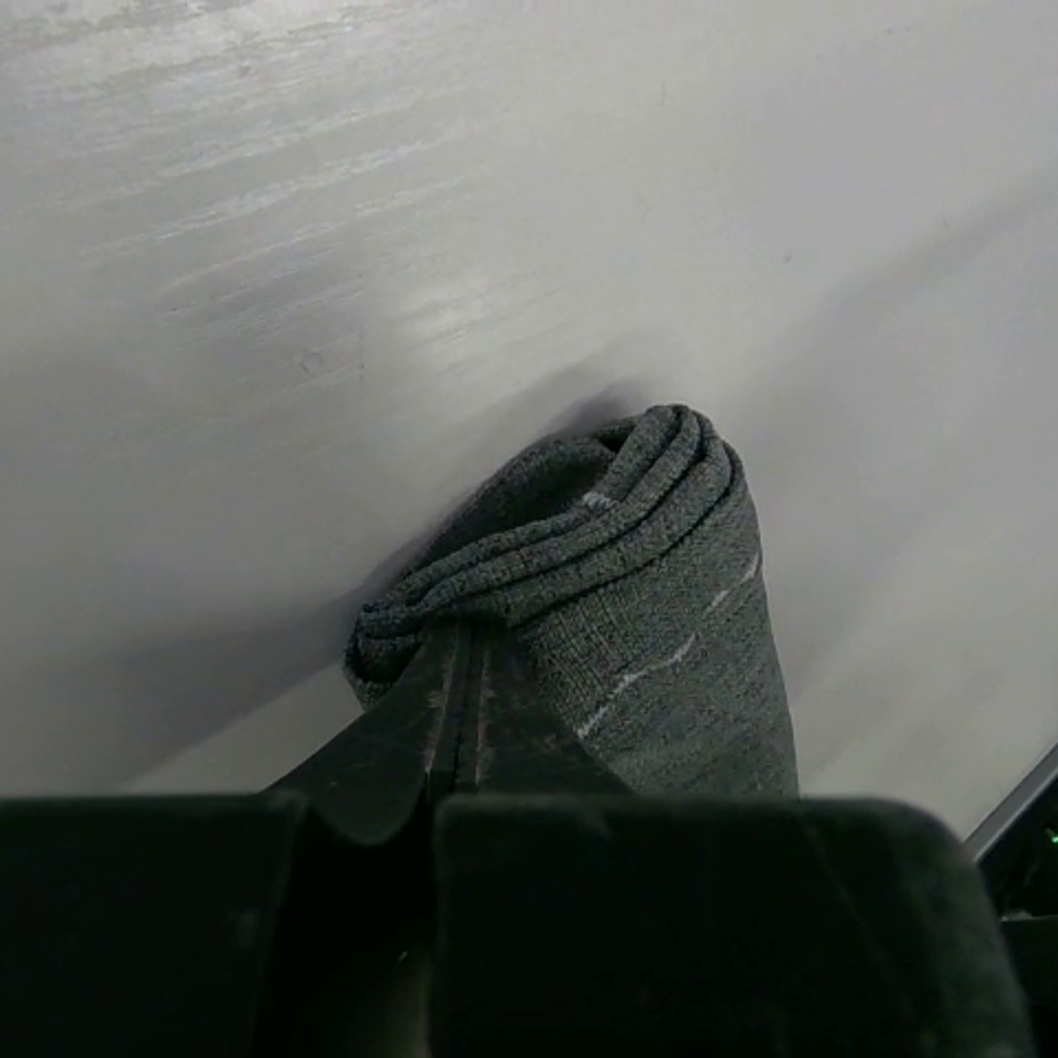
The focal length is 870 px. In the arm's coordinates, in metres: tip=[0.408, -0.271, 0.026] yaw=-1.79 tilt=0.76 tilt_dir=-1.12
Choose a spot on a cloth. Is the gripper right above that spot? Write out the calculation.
Cloth: at (607, 545)
Spot straight below the gripper: (446, 614)
Error right in the image: about 0.018 m
Error up in the image: about 0.016 m
Image right, in the arm's axes = (cos(yaw), sin(yaw)) = (cos(-1.79), sin(-1.79)) = (-0.217, -0.976)
Image up, in the arm's axes = (-sin(yaw), cos(yaw)) = (0.976, -0.217)
Move = error right * image right + error up * image up = 0.018 * (-0.217, -0.976) + 0.016 * (0.976, -0.217) = (0.012, -0.021) m
New position = tip + move = (0.408, -0.271) + (0.012, -0.021) = (0.420, -0.292) m
Length of the move = sqrt(0.012^2 + (-0.021)^2) = 0.024 m
Lined up (within 0.02 m)? 0.024 >= 0.02, so no
